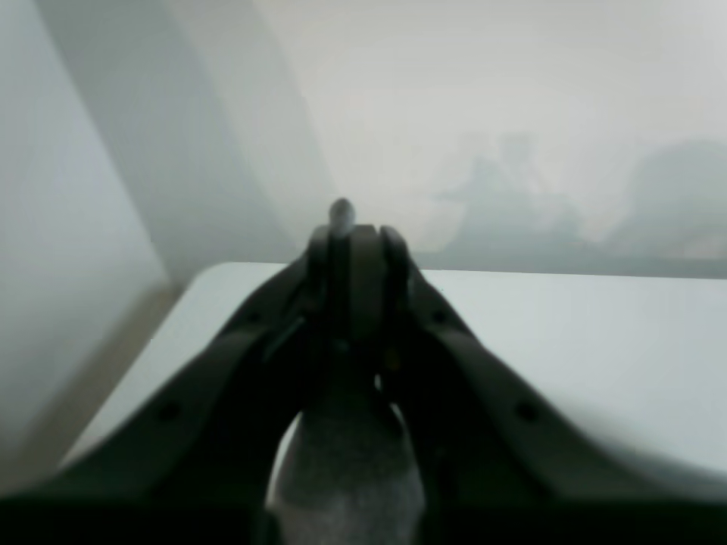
Operator: So how far away from us is the spot at (526, 172) in this picture in cm? Leave out the unit.
Robot: 54.9
Operator: How much farther away does the spot at (254, 225) sit than the spot at (174, 356) in cm? Leave out the unit.
Robot: 16.8
Operator: How far away does the spot at (241, 94) sit from the point where this was shot in cm? Leave out the unit.
Robot: 56.6
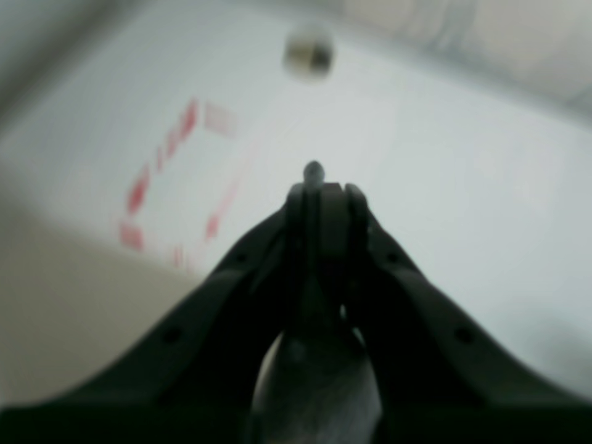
Operator: So how far away from us is the spot at (246, 225) in this picture in cm? Leave out the unit.
Robot: 31.5
Operator: How far away does the spot at (155, 20) sit from the point where this was shot in cm? Leave out the unit.
Robot: 46.0
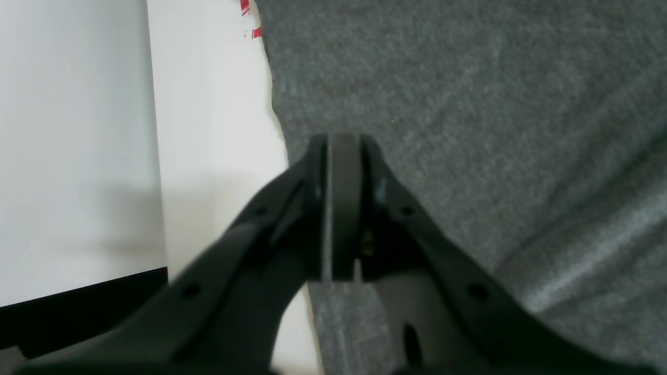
Operator: So how far away from us is the spot at (257, 48) in this picture in cm? Leave out the unit.
Robot: 29.4
Operator: How far away does the spot at (639, 178) sit from the point where this was shot in cm? Leave out the unit.
Robot: 16.0
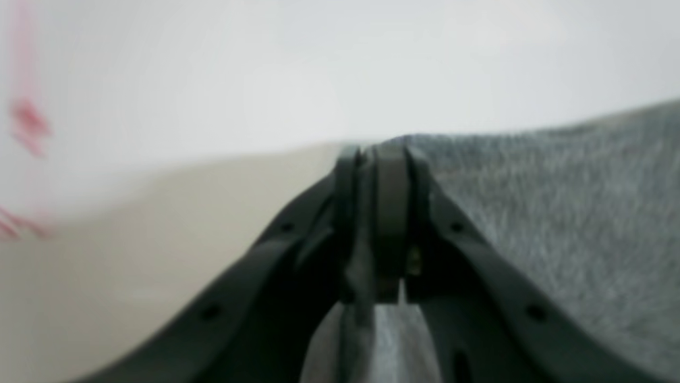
Operator: So how far away from us is the spot at (495, 93) in this picture in cm? Leave out the unit.
Robot: 14.0
Operator: How far away does the spot at (318, 170) sit from the point where this was shot in cm? Leave out the unit.
Robot: 14.6
